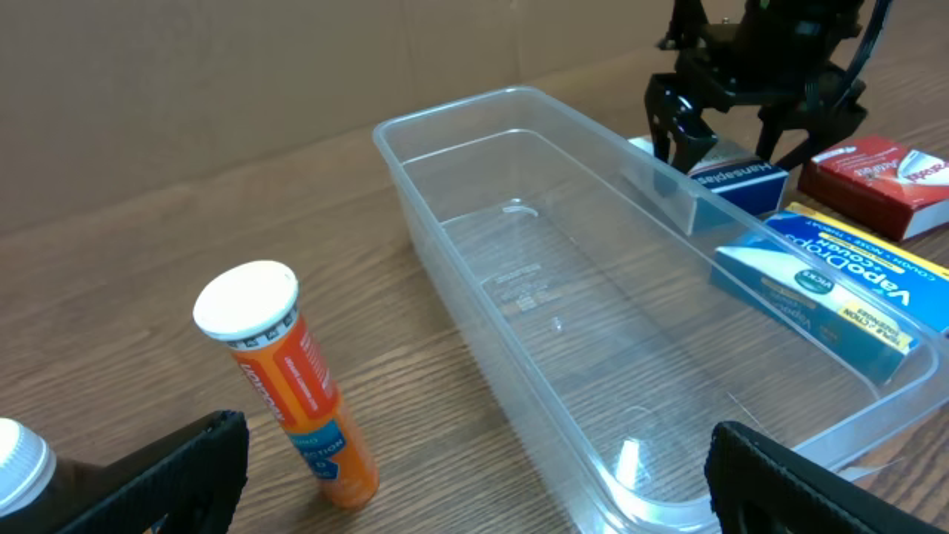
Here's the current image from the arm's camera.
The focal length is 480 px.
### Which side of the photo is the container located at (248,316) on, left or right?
left

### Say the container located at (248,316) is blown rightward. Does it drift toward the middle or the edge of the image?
the middle

